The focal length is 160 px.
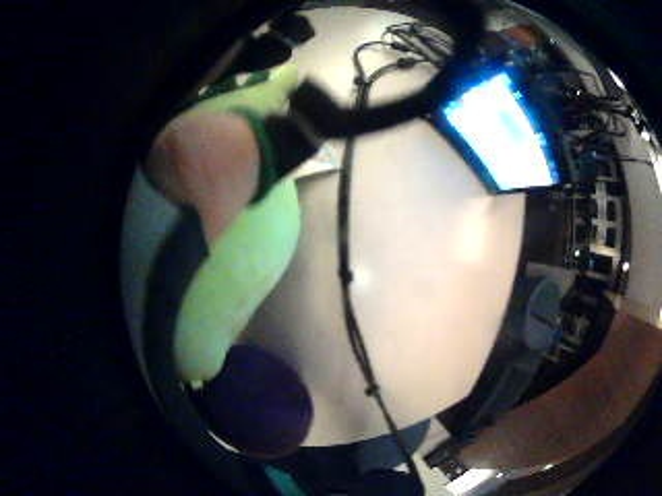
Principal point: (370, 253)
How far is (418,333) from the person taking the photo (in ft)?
0.514

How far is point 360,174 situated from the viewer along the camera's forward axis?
0.112m

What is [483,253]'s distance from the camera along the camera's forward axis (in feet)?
0.557

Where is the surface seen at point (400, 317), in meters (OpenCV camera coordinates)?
(0.029, 0.062, 0.145)

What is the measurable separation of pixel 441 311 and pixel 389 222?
0.385 ft

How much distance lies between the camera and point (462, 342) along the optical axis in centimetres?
18.5

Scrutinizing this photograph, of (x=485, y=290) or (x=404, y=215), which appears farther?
(x=485, y=290)

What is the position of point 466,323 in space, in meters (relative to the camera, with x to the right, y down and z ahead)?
(0.131, 0.096, 0.180)

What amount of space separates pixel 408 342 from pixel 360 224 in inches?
5.29

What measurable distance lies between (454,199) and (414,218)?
0.179 feet

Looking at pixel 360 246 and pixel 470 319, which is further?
pixel 470 319

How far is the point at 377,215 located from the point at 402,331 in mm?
117

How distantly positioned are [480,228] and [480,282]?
70 mm

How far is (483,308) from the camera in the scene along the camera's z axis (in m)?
0.187

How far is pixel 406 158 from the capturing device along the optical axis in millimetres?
120

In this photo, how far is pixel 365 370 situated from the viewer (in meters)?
0.136

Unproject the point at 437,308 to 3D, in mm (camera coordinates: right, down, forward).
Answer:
(74, 61, 158)

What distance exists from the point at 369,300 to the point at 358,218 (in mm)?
69

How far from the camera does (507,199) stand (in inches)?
6.95

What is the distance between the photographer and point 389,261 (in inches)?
5.12

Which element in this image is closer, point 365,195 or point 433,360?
point 365,195
